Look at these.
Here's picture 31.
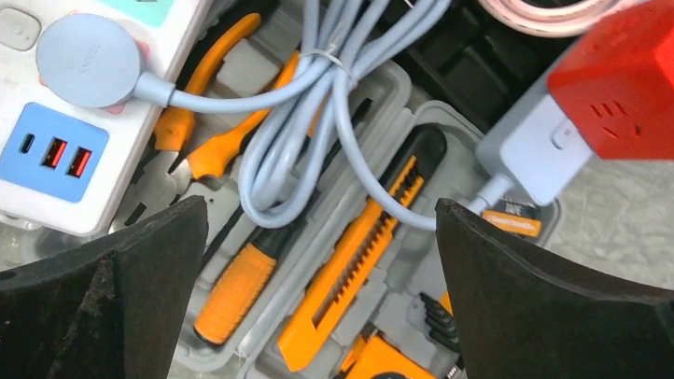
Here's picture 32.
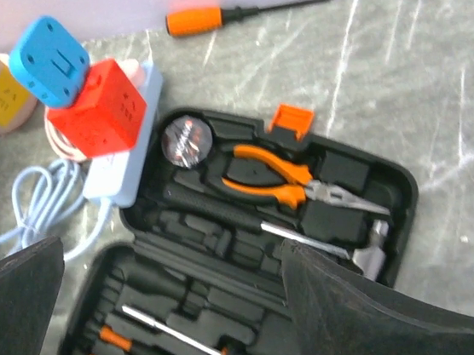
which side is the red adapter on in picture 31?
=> Right
